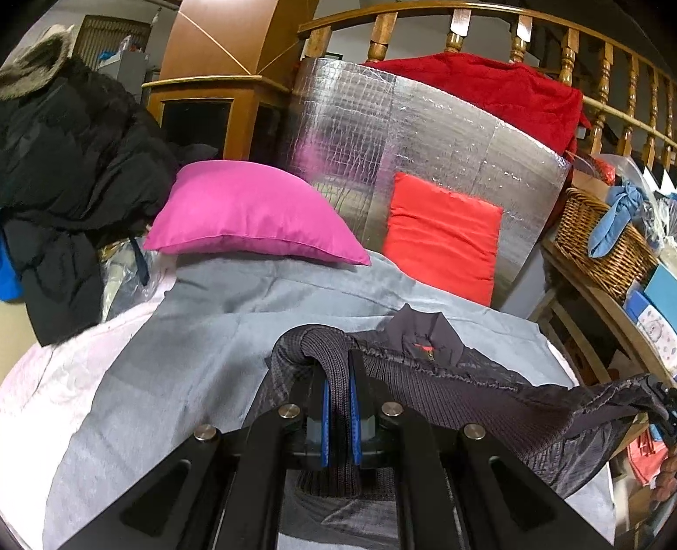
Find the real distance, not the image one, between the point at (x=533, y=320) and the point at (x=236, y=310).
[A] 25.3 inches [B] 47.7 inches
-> B
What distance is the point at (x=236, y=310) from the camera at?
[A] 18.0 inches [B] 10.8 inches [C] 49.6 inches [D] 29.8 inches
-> A
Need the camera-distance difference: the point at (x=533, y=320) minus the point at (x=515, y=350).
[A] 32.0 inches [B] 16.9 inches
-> B
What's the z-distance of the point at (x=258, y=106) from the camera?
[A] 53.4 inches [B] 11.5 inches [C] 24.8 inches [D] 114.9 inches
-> C
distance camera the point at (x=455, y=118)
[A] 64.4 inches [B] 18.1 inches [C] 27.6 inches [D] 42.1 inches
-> C
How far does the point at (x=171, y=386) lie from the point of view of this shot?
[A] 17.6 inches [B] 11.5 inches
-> B
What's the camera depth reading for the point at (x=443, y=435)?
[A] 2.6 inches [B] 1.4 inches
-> A
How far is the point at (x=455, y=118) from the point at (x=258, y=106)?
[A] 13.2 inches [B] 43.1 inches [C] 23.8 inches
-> C
